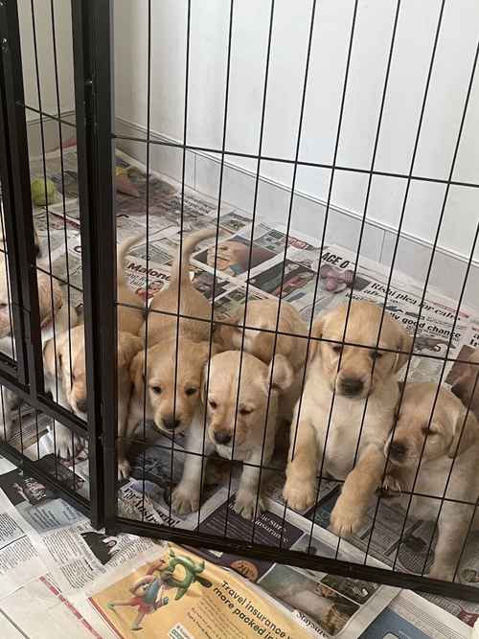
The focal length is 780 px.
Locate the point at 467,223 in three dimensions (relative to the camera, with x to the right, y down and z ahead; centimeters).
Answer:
(55, -23, 188)

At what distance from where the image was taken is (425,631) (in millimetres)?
1227

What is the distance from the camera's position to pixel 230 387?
1.24 metres

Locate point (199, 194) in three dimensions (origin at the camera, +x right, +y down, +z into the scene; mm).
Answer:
(-94, -294, 1846)

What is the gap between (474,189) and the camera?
6.00ft

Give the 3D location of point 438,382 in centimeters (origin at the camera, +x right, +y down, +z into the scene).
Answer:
(32, 10, 127)

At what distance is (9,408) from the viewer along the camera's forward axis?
1.57m

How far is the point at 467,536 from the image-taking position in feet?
4.10

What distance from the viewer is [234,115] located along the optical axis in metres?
2.18

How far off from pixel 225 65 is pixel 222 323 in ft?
3.87

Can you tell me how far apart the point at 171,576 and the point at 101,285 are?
1.65 feet

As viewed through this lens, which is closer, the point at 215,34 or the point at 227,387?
the point at 227,387

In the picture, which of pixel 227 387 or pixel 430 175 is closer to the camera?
pixel 227 387

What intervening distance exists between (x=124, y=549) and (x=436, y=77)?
1258 mm

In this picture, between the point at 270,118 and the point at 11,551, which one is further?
the point at 270,118

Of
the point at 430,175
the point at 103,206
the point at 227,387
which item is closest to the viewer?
the point at 103,206

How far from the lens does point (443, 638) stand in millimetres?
1220

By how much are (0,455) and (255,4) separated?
1.30 metres

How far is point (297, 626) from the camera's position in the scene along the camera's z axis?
1216 mm

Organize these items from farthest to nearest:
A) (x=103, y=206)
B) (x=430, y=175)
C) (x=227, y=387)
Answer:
1. (x=430, y=175)
2. (x=227, y=387)
3. (x=103, y=206)

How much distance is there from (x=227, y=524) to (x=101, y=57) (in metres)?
0.80

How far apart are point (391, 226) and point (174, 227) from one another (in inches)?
23.0

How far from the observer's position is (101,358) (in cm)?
120
